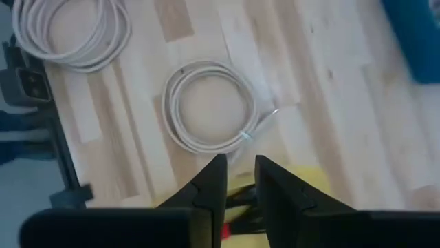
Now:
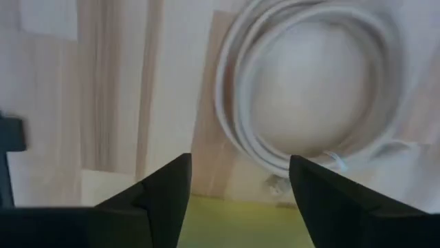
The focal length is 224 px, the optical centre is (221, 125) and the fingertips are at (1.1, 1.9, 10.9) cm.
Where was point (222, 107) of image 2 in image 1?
[174, 136]
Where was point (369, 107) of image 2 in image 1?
[247, 101]
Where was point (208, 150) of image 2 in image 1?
[181, 160]
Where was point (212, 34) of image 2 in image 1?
[155, 107]
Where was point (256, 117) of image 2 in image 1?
[193, 132]
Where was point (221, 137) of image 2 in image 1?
[182, 150]
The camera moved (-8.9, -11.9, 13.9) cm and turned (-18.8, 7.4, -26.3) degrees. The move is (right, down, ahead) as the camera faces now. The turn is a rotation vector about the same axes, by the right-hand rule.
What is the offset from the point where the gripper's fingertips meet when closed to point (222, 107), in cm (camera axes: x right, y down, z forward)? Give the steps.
In image 1: (174, 136)
Lens distortion: small
With the camera's turn undone = (174, 136) rotated by (18.8, -7.4, 26.3) degrees = (158, 31)
Disparity in y = 31 − 107 = -76 px
Pixels from centre = 31 − 125 = -94 px
Depth = (focal length × move down − pixels from centre × move ahead) ÷ disparity = (224 × (-11.9) − (-94) × 13.9) ÷ (-76) = (-2665.6 − (-1306.6)) ÷ (-76) = -1359 ÷ (-76) = 17.9 cm
Right of the camera = (x − centre x) × depth ÷ focal length = (222 − 221) × 17.9 ÷ 224 = 0.1 cm
Down from the camera = (y − centre y) × depth ÷ focal length = (107 − 125) × 17.9 ÷ 224 = -1.4 cm
From the fingertips = (right, down, depth) − fingertips = (0.1, -1.4, 17.9) − (1.1, 1.9, 10.9) = (-1.0, -3.3, 7.0) cm
Between the fingers? no
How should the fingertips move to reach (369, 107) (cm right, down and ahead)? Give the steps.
In image 1: (247, 101)
Lens distortion: small
With the camera's turn undone = (247, 101) rotated by (18.8, -7.4, 26.3) degrees = (246, 33)
Disparity in x = 246 − 369 = -123 px
Pixels from centre = 246 − 221 = 25 px
Depth = (focal length × move right − pixels from centre × move ahead) ÷ disparity = (224 × (-8.9) − 25 × 13.9) ÷ (-123) = (-1993.6 − 347.5) ÷ (-123) = -2341.1 ÷ (-123) = 19.0 cm
Right of the camera = (x − centre x) × depth ÷ focal length = (369 − 221) × 19.0 ÷ 224 = 12.6 cm
Down from the camera = (y − centre y) × depth ÷ focal length = (107 − 125) × 19.0 ÷ 224 = -1.5 cm
From the fingertips = (right, down, depth) − fingertips = (12.6, -1.5, 19.0) − (1.1, 1.9, 10.9) = (11.5, -3.4, 8.1) cm
Between the fingers? no
